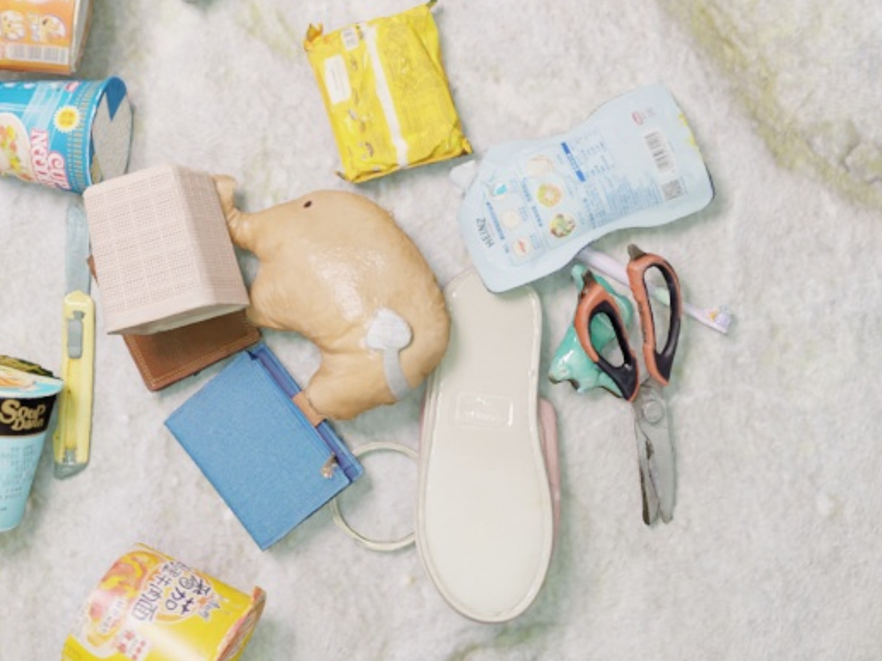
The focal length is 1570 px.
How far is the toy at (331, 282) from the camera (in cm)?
119.7
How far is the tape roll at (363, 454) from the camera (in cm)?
123.5
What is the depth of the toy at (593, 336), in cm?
120.9
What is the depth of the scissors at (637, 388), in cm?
119.6
